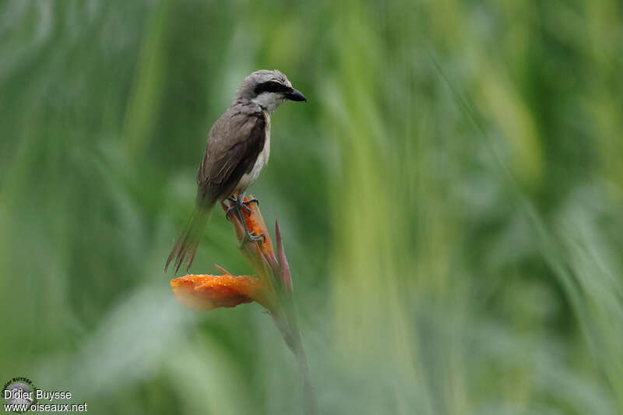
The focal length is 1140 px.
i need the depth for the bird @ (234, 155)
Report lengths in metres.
Around 0.966 metres.
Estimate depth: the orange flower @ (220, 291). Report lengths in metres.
I'd estimate 0.759 metres.
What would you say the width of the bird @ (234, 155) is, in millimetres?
About 51 millimetres.
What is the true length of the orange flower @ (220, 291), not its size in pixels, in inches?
Roughly 2.6 inches.
